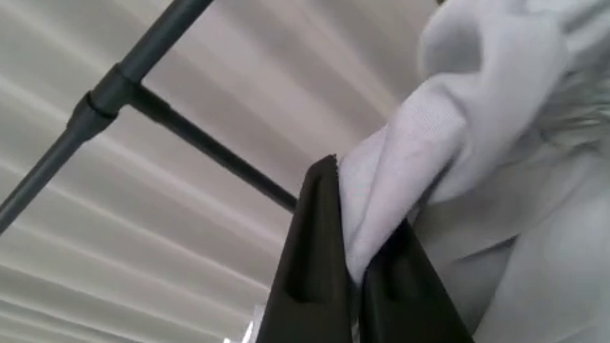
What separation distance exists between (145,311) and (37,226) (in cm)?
50.7

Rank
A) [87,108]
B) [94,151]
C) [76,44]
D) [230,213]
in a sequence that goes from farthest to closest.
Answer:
[230,213], [94,151], [76,44], [87,108]

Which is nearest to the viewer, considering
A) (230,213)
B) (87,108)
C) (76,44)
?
(87,108)

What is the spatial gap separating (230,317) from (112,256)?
54.3 centimetres

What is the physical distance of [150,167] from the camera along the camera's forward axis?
119.5 cm

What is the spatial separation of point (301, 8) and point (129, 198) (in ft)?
2.392

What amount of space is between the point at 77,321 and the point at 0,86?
89.5 centimetres

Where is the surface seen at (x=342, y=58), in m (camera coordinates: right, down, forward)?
(0.099, -0.295, 1.106)

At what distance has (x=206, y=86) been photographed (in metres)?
1.095

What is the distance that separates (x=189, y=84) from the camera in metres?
1.078

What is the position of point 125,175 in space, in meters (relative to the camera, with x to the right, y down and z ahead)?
(-0.505, 0.012, 1.193)

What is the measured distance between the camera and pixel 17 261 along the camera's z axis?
1.281m

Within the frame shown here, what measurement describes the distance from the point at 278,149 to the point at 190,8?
87.2 cm

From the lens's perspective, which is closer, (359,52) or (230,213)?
(359,52)

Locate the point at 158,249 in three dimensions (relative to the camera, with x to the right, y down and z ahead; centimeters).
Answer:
(-47.7, 25.7, 137.4)

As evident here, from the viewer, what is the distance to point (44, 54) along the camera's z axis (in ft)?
3.110

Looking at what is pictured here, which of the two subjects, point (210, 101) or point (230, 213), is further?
point (230, 213)

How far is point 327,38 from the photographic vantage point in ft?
3.488

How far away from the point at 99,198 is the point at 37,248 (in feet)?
0.897

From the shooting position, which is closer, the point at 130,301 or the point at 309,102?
the point at 309,102

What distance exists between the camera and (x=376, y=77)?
1.156 m

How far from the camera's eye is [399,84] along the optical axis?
1.178 m

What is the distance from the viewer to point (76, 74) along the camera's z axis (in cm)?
98.9
